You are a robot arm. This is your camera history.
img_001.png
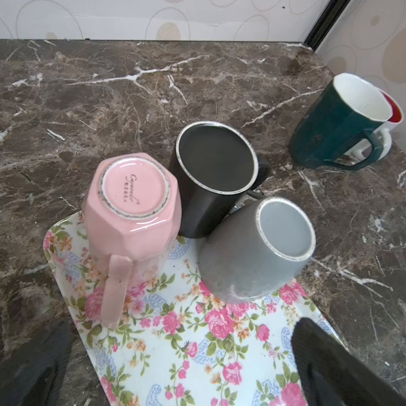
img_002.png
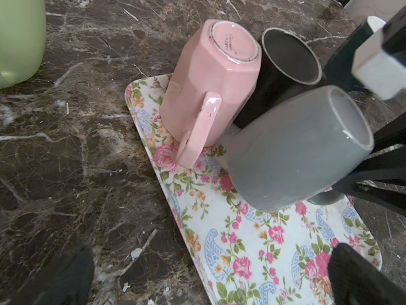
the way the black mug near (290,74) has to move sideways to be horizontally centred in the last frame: left.
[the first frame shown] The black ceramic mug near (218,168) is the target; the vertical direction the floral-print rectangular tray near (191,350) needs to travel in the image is up.
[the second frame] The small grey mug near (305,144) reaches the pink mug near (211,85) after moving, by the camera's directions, 67 mm left, 43 mm up and 31 mm forward.
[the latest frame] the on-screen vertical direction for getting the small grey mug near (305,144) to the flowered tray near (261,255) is down
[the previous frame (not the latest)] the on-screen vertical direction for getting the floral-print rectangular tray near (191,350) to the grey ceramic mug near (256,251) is up
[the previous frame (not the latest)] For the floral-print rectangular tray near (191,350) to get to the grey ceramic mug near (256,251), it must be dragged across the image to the right.
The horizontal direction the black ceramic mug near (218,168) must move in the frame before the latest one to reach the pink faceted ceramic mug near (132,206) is left.
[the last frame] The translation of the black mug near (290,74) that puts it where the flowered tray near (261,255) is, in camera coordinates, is 31 mm left, 170 mm down and 7 mm back.
